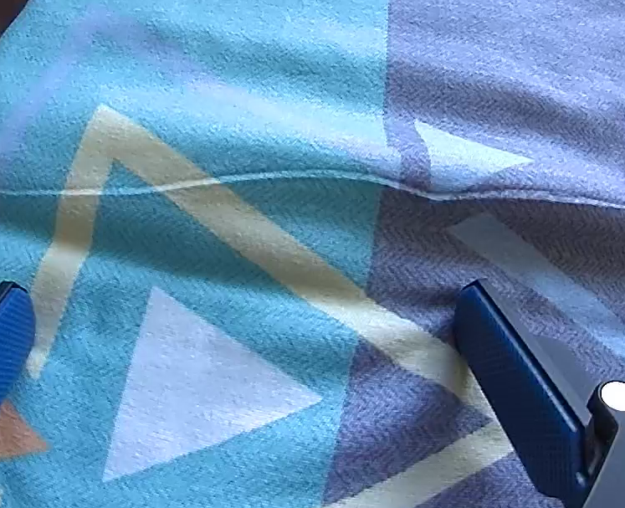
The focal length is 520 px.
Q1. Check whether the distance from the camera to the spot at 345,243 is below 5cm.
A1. no

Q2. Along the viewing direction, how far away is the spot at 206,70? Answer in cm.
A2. 14.0cm

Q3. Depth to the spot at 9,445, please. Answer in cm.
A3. 9.4cm

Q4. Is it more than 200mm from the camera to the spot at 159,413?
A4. no

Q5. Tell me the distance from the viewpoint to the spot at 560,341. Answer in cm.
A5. 11.9cm

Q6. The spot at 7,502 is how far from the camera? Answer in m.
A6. 0.089m

